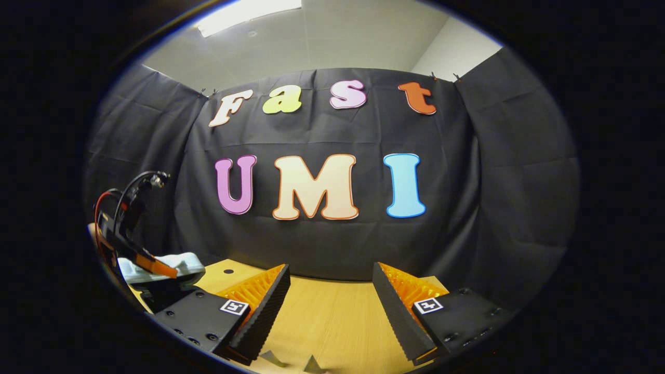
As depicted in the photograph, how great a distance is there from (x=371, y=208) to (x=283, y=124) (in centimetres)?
61.7

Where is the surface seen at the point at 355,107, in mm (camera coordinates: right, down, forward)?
(111, -479, 742)

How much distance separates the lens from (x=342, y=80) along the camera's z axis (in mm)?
764

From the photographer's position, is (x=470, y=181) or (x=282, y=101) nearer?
(x=470, y=181)

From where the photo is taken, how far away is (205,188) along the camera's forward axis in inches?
29.19

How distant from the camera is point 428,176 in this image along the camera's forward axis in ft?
2.170

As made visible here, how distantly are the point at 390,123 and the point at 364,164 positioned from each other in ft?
0.911

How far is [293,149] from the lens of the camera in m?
0.729

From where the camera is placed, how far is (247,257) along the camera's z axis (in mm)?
723

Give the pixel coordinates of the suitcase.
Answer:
(179,262)

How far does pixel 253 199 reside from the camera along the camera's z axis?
0.714 m

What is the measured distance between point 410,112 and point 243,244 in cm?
114.8

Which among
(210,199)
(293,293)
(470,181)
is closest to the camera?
(293,293)

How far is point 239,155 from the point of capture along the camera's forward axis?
734 mm

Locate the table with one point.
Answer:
(332,343)

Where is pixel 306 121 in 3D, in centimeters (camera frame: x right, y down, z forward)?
(-13.3, -39.0, 74.7)

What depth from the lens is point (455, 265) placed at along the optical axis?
24.56 inches

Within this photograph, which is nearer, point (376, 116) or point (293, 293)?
point (293, 293)

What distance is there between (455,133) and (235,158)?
116.8 centimetres
